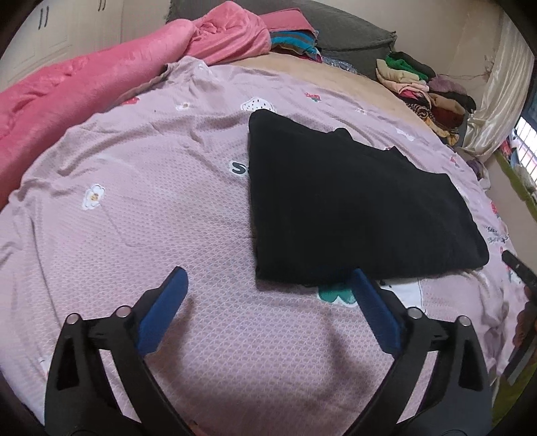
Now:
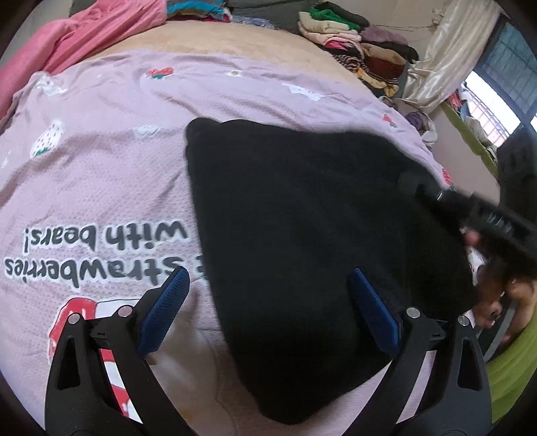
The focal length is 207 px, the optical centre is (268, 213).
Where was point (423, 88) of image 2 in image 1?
[479, 137]
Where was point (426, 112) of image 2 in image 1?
[482, 161]
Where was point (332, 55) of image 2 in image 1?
[405, 103]
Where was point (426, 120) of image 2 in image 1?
[482, 168]
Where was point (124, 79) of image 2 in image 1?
[294, 92]
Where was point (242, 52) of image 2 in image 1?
[350, 95]
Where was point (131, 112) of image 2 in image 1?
[318, 117]
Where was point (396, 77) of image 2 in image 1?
[457, 127]
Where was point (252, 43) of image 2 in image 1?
[351, 87]
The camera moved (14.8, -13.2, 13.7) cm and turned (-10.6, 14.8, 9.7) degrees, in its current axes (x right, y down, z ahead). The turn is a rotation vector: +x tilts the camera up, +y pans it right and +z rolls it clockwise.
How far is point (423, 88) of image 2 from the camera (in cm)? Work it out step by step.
Match in image 1: (479, 137)
Lens distortion: too large to triangulate
Depth by eye: about 106.8 cm
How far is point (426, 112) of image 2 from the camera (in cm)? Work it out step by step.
Match in image 1: (482, 161)
Lens distortion: too large to triangulate
Depth by eye: about 117.1 cm
